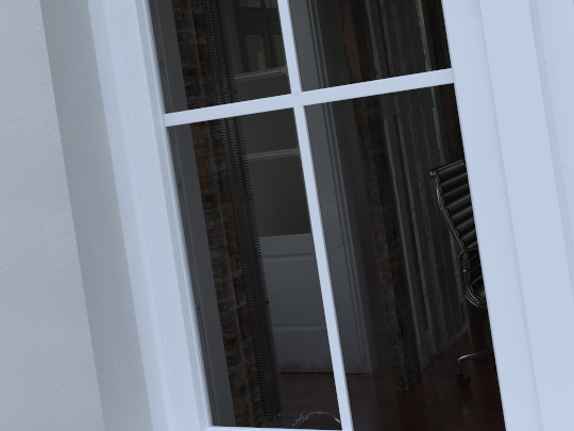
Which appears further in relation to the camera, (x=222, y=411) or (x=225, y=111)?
(x=222, y=411)

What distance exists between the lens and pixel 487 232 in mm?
1411

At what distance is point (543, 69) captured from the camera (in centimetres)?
133

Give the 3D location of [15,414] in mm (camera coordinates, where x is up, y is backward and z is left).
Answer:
(-429, -2087, 591)

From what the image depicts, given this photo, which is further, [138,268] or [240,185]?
[240,185]

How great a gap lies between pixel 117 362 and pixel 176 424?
6.6 inches

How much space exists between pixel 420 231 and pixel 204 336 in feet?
6.63

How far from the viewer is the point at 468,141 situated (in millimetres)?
1400

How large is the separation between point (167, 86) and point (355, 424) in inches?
72.2

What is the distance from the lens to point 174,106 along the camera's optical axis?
318 centimetres

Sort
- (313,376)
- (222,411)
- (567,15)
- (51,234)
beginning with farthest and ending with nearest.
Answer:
(313,376) → (222,411) → (51,234) → (567,15)

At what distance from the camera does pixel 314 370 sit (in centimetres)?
507

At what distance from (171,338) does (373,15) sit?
10.8 feet

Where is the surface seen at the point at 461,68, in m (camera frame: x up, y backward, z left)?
(0.22, -1.39, -0.26)

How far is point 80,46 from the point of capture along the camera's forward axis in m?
1.63

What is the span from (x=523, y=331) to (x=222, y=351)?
202 centimetres

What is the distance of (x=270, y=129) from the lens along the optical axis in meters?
4.96

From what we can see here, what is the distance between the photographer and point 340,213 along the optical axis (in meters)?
4.84

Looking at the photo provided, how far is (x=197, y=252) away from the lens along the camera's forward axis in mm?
3231

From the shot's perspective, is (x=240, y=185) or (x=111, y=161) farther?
(x=240, y=185)

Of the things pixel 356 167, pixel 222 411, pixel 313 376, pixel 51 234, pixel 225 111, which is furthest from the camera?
pixel 356 167

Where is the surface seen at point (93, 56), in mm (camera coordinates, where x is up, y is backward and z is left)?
(283, -1660, 348)

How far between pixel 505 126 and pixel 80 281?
0.98 meters
